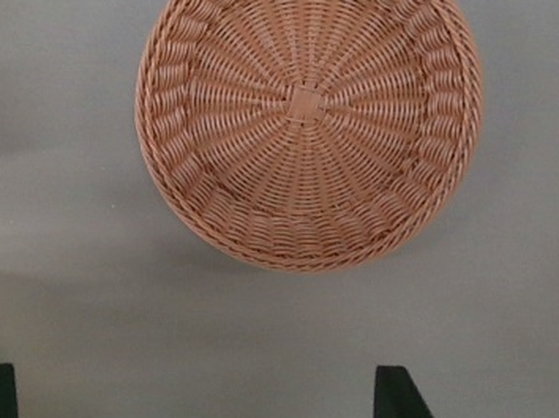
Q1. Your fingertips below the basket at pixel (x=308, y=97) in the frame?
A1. Yes

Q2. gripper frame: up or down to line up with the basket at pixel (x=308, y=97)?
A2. Up

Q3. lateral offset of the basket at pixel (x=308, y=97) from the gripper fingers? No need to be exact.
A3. Right 0.07 m

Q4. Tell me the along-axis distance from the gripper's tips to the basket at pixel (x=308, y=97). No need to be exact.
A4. 0.41 m

